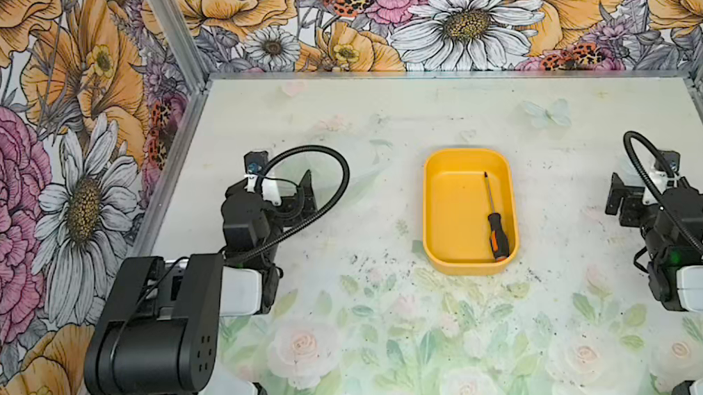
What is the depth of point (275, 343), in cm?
85.4
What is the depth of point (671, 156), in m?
0.812
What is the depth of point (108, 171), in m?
0.932
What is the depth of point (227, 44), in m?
1.215
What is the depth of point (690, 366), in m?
0.834
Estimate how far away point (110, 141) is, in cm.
93.6
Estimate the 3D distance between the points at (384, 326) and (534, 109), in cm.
57.3
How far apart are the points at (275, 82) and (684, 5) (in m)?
0.933
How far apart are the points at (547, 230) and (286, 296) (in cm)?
48.2
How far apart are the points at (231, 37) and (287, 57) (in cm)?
13.0
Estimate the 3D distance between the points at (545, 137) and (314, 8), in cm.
56.8
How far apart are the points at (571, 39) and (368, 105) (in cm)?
48.7
